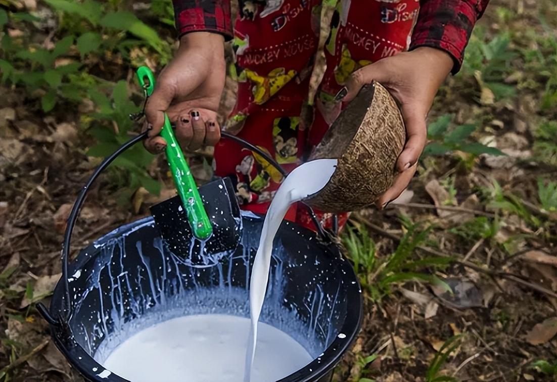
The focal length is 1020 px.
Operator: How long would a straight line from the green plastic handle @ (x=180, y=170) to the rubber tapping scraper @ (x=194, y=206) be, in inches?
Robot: ~1.7 inches
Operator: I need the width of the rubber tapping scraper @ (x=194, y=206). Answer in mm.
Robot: Close to 96 millimetres.
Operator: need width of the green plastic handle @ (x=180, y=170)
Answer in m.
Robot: It's about 0.019 metres across.
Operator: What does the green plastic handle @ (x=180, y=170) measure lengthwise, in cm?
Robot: Around 20.3 centimetres long.
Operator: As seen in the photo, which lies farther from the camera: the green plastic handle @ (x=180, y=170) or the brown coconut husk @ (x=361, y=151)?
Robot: That would be the green plastic handle.
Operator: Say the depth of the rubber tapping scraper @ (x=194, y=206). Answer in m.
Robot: That's 1.141 metres.
